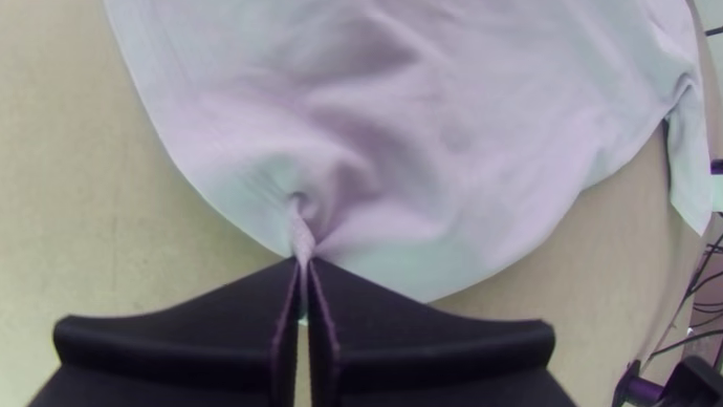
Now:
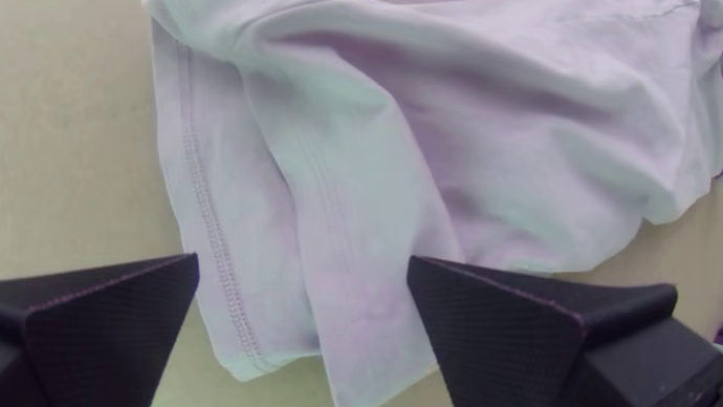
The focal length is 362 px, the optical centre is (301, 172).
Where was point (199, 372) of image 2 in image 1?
out of view
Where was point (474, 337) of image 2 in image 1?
on the gripper
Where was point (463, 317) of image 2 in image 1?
on the gripper
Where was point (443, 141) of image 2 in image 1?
out of view
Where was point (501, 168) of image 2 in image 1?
out of view
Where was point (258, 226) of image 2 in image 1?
out of view
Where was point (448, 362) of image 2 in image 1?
on the gripper
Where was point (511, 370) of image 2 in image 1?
on the gripper
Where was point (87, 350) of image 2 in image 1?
on the gripper
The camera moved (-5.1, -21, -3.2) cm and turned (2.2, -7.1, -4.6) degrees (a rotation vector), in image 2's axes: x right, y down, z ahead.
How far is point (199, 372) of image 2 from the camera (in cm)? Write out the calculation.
Match in image 1: out of view, so can't triangulate
Estimated depth ≈ 15.7 cm
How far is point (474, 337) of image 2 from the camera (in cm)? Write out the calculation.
Match in image 1: it moves with the camera, so can't triangulate
Estimated depth ≈ 7.0 cm
